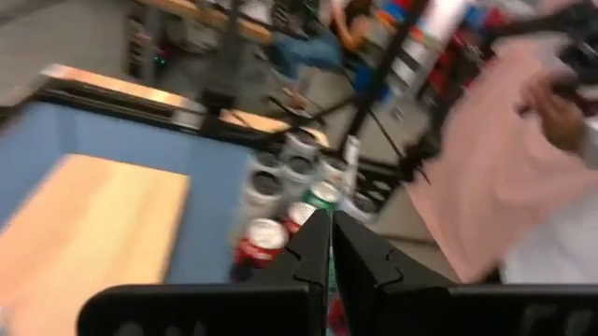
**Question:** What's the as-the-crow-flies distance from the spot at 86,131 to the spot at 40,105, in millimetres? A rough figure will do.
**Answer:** Approximately 110 millimetres

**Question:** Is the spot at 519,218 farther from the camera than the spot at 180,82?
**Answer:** No

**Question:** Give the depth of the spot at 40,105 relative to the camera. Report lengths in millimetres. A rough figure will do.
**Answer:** Approximately 613 millimetres

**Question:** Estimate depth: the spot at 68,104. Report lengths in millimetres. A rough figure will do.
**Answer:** Approximately 649 millimetres

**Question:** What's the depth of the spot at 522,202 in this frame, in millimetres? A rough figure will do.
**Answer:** Approximately 1838 millimetres

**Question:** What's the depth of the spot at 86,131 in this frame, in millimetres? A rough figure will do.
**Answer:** Approximately 610 millimetres

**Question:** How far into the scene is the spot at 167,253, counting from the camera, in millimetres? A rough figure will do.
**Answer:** Approximately 445 millimetres

